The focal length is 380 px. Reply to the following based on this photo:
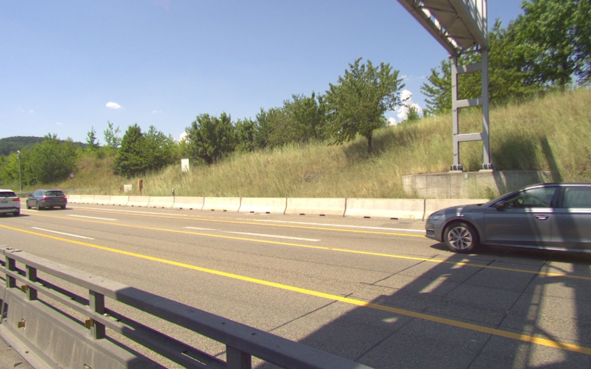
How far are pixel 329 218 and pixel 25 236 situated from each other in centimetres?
1207

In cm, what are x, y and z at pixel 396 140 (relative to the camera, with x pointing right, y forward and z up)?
(615, 2403, 264)

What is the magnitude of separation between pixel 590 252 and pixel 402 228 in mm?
6859

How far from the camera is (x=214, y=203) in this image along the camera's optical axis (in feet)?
76.6

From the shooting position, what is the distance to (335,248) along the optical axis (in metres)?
9.39

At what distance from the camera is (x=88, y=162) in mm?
71545

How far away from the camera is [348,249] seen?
9109 millimetres

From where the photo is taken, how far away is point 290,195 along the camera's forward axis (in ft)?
75.9

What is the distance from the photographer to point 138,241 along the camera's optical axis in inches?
425

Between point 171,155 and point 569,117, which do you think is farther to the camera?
point 171,155

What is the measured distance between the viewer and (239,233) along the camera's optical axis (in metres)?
12.7

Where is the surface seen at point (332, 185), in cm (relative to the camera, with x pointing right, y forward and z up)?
(210, 2246, -2)

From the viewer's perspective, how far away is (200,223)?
16.4 m

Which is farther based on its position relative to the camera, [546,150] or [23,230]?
[546,150]

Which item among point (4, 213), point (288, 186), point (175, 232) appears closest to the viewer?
point (175, 232)

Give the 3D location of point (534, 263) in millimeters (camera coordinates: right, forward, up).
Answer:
(4439, 7532, -1435)

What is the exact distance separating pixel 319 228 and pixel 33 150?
8172 centimetres

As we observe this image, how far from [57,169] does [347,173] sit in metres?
65.0

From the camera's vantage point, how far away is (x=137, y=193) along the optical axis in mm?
36103

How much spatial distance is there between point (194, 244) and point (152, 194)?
73.3ft

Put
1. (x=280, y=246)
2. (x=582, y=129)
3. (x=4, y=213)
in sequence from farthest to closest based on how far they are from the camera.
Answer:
(x=4, y=213) > (x=582, y=129) > (x=280, y=246)

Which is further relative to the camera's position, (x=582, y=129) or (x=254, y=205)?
(x=254, y=205)

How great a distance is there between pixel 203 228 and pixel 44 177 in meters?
67.2
